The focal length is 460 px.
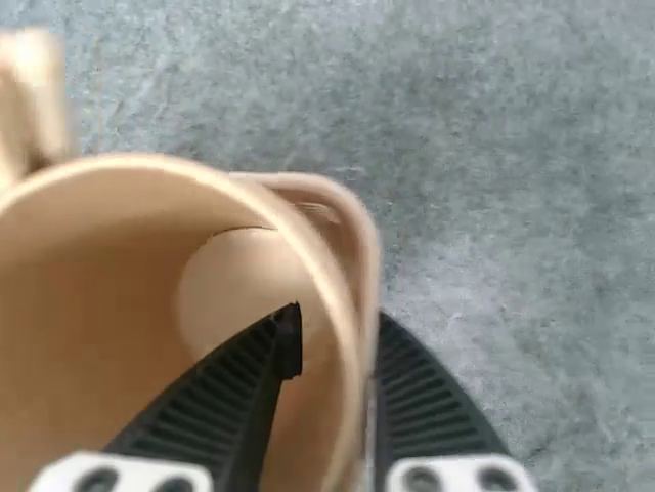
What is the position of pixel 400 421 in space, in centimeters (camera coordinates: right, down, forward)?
(1.2, 3.3, 8.7)

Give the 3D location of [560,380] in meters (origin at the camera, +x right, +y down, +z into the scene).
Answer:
(0.115, 0.069, 0.239)

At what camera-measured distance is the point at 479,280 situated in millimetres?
240

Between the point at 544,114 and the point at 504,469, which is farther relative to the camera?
the point at 544,114

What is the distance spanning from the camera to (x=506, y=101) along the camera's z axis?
23.7 centimetres

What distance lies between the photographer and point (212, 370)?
0.321ft

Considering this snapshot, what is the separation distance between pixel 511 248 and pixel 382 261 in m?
0.07

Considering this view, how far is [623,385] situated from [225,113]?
250 millimetres

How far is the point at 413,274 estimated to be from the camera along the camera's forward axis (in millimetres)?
242

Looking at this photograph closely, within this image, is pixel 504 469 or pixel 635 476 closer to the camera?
pixel 504 469

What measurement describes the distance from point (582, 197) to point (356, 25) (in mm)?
146

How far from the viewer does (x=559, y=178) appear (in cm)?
23.7

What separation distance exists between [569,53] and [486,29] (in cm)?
4.4

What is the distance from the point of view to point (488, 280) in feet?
0.79

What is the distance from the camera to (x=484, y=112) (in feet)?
0.78

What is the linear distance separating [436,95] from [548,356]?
0.479 ft

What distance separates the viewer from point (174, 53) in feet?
0.80

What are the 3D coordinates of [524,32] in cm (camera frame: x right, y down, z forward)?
(9.5, -10.9, 23.6)

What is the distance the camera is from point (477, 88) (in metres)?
0.24

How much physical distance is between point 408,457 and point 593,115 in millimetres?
221

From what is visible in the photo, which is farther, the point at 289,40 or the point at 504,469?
the point at 289,40
